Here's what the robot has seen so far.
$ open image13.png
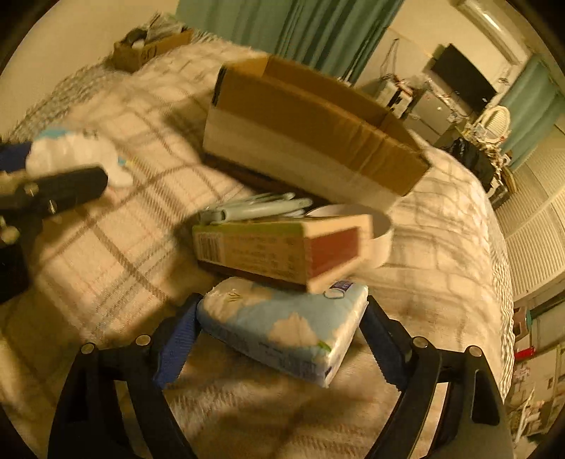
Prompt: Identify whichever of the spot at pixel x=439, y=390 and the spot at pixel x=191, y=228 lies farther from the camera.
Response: Looks like the spot at pixel x=191, y=228.

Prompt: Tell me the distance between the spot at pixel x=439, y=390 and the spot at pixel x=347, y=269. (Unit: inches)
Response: My estimate is 3.8 inches.

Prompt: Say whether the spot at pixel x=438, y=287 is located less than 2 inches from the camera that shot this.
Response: No.

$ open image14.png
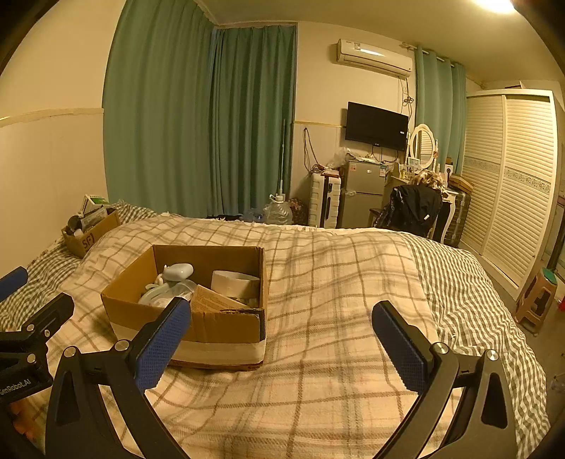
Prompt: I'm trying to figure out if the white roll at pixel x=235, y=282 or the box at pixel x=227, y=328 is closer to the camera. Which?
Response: That would be the box.

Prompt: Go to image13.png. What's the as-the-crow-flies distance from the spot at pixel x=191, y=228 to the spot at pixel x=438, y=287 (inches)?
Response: Around 7.8 inches, point to point.

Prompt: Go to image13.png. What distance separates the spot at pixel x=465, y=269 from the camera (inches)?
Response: 6.6 inches.

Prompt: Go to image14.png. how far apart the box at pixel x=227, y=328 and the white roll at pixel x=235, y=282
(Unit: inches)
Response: ~4.2 inches

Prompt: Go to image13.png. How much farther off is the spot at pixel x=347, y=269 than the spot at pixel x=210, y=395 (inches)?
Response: I'd say 1.2 inches.

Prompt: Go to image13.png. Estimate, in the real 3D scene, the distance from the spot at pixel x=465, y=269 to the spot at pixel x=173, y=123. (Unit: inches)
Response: Somewhere around 13.6 inches.

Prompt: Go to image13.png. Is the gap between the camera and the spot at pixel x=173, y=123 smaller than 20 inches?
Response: Yes.

